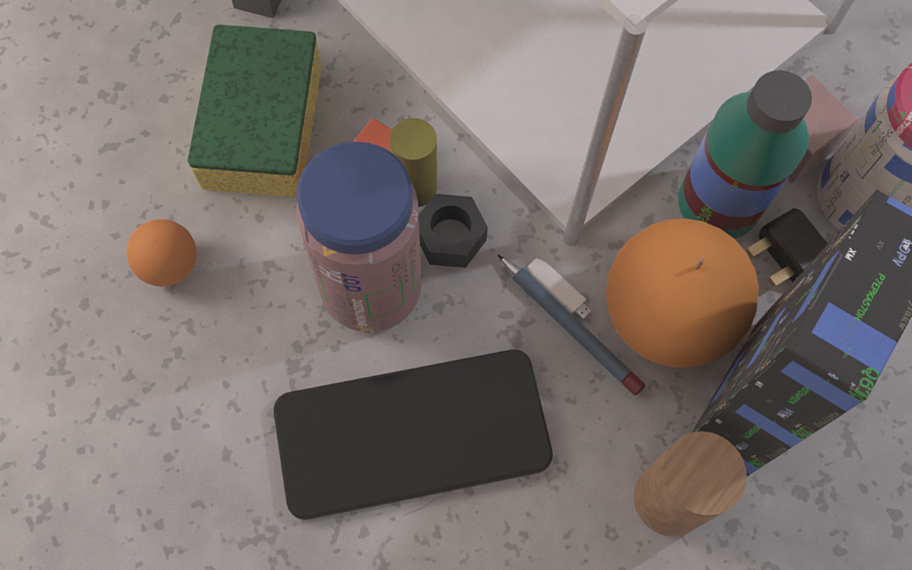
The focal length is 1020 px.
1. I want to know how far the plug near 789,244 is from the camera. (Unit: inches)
The depth is 24.0in.
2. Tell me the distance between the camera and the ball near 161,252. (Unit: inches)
Its depth is about 22.9in.
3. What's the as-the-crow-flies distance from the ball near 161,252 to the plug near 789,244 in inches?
I'd say 14.5in.
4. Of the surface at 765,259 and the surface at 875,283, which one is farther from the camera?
My answer is the surface at 765,259.
